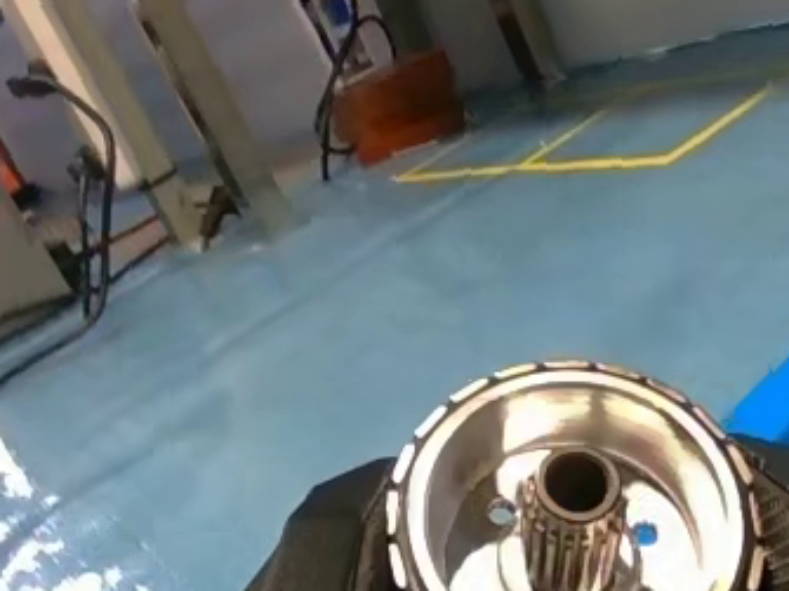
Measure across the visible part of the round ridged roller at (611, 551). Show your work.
Physical size ≈ 3.2 cm
Opposite edges: (398, 585), (754, 529)
Size in the image = sqrt((754 - 398)^2 + (585 - 529)^2) = 360 px
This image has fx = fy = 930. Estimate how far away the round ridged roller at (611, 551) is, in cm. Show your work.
Distance = focal length * physical size / size in the image = 930 * 3.2 / 360 = 8.3 cm
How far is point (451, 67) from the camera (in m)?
0.898
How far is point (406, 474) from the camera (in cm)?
8.8
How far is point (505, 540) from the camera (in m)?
0.087
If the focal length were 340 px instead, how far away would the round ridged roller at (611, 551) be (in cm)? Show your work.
Distance = focal length * physical size / size in the image = 340 * 3.2 / 360 = 3.0 cm
